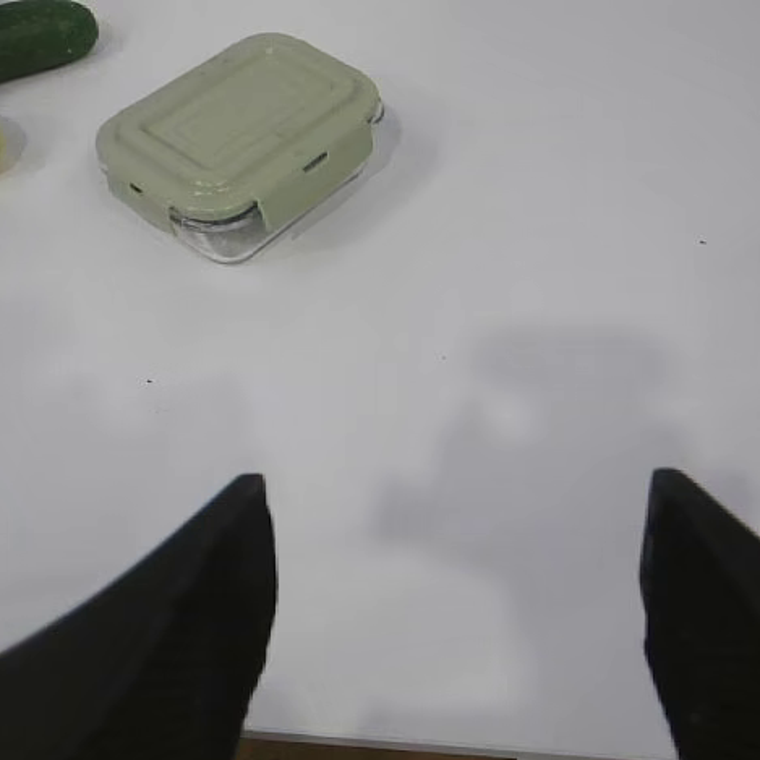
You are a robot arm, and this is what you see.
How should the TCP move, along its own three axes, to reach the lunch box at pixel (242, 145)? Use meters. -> 0.104m to the left, 0.004m up, 0.323m forward
